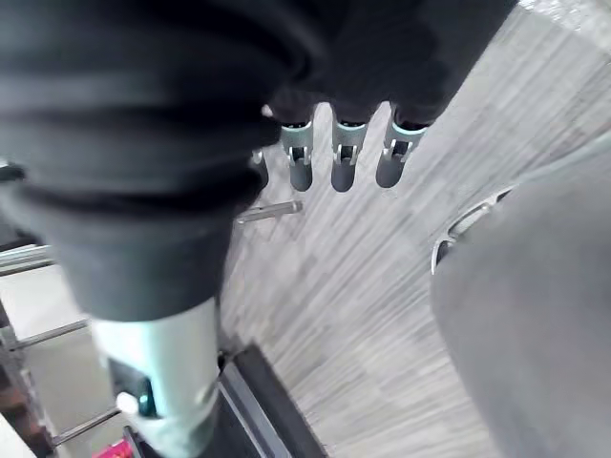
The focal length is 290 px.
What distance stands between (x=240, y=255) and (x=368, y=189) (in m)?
0.574

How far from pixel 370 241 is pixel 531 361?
569 mm

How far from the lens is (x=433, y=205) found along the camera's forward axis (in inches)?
23.23

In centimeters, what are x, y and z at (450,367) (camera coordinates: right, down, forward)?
(34.5, 29.0, 65.7)

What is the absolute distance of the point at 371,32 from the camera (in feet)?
0.199

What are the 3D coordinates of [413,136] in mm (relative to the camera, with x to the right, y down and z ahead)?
(51, -45, 126)

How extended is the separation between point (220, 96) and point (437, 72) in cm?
5.9

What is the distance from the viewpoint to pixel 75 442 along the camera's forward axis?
1136 mm

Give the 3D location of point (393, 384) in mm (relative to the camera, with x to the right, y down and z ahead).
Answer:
(256, 384, 772)

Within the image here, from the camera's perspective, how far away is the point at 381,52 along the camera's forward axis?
66 millimetres

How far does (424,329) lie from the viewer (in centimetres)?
67.4

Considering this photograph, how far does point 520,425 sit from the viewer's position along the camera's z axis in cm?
14.2

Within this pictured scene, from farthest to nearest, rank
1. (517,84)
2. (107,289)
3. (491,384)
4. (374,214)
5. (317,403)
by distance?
(317,403)
(374,214)
(517,84)
(491,384)
(107,289)

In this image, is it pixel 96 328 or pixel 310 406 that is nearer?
pixel 96 328

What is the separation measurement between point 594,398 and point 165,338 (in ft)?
0.536

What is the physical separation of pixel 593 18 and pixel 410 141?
20.41 inches

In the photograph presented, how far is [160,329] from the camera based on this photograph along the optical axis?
0.066 metres

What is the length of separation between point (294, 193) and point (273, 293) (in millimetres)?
374

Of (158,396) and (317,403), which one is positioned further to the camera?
(317,403)

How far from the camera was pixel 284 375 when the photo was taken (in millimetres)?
1081

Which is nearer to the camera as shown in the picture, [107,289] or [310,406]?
[107,289]

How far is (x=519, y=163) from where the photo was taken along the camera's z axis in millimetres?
486

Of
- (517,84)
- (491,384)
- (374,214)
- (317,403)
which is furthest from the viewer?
(317,403)
